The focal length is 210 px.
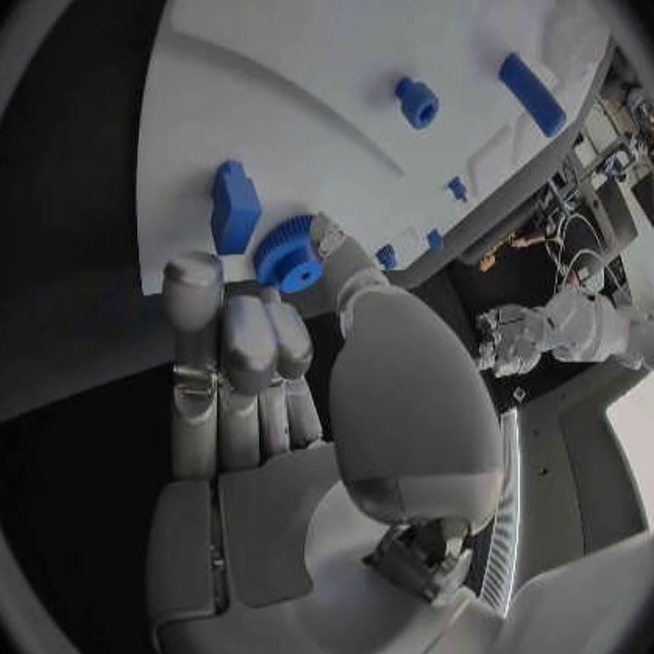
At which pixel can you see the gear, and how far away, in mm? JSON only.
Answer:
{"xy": [286, 263], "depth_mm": 128}

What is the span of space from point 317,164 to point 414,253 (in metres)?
0.267

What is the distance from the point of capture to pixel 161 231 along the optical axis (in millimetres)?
79

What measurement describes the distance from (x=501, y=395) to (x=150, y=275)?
3333 millimetres

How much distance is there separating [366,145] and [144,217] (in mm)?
113

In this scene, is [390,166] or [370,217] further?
[370,217]

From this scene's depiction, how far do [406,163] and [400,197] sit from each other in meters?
0.036

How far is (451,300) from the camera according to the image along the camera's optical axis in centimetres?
224.6

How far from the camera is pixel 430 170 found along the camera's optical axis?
5.45 inches

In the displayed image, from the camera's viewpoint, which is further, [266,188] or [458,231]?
[458,231]

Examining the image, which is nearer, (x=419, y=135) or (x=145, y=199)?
(x=145, y=199)

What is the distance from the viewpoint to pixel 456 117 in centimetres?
9.4

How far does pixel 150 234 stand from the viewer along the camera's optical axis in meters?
0.076

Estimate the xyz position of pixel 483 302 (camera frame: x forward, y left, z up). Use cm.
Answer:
(225.6, -200.0, 25.2)

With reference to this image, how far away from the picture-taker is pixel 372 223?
175 mm

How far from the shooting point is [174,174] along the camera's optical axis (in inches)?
2.46

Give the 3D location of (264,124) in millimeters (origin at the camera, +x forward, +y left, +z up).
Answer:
(66, 25, 64)

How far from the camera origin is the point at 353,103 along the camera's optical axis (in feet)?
0.227
